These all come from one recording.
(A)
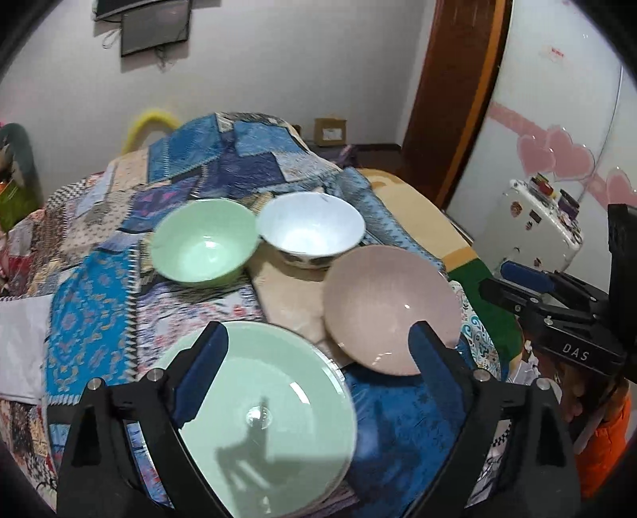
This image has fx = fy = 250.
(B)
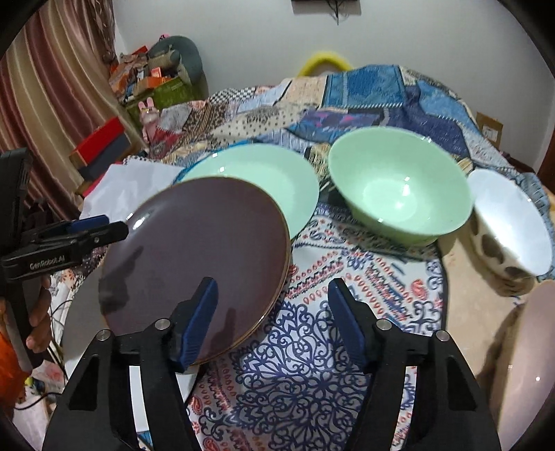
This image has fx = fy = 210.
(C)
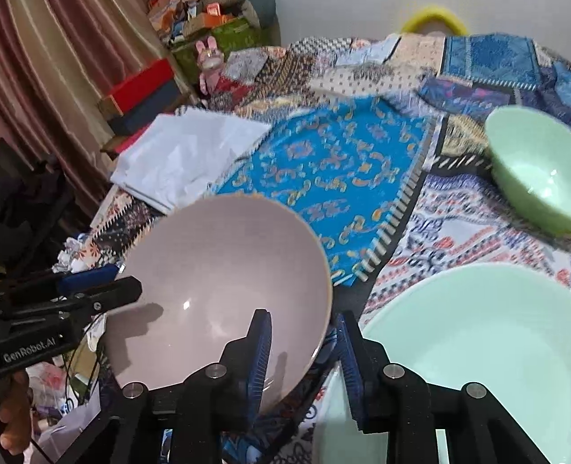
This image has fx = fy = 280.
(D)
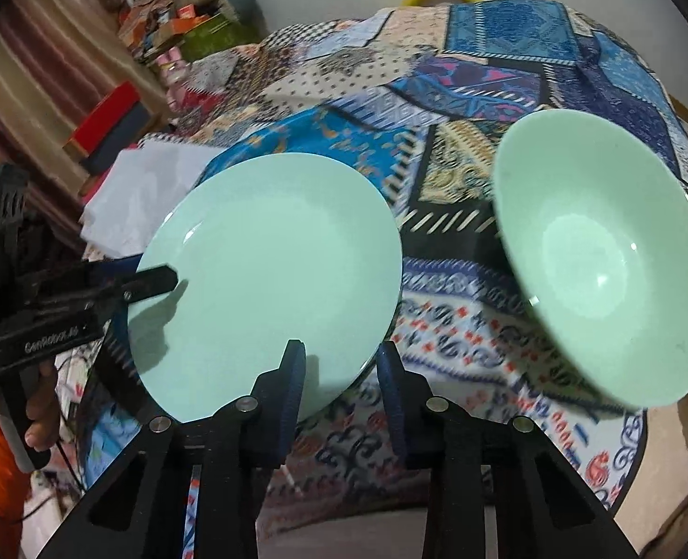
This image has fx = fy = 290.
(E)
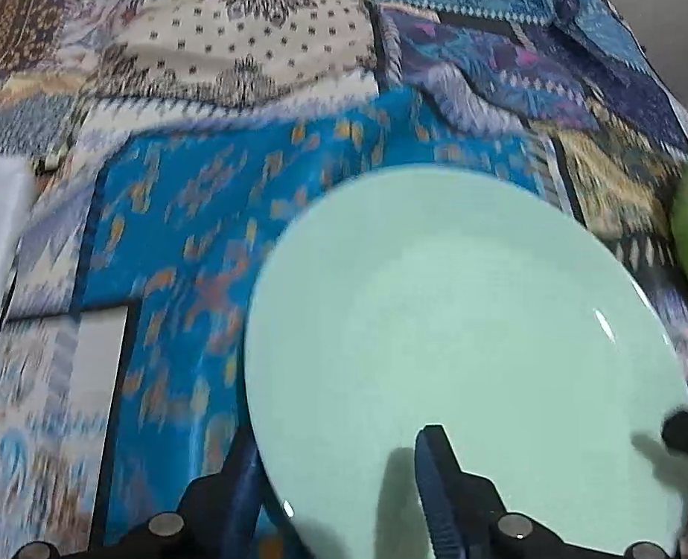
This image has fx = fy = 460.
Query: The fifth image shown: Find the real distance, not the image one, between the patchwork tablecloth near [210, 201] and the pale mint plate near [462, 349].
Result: 0.12 m
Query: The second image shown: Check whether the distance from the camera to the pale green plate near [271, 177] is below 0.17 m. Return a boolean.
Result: false
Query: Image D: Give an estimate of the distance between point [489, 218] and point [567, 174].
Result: 0.05 m
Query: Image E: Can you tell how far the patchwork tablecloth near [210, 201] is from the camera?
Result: 0.18 m
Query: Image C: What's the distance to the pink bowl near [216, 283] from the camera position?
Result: 0.18 m
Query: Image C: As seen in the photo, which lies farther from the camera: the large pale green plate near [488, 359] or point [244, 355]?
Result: the large pale green plate near [488, 359]
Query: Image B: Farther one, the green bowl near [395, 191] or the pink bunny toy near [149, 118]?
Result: the pink bunny toy
